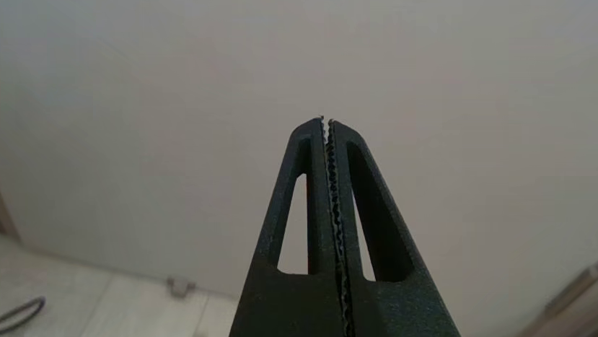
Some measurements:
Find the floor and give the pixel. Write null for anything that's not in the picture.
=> [129, 320]
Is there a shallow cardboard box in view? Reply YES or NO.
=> NO
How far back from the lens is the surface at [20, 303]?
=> About 83.7cm
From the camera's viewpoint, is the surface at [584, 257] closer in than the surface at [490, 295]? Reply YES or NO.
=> YES
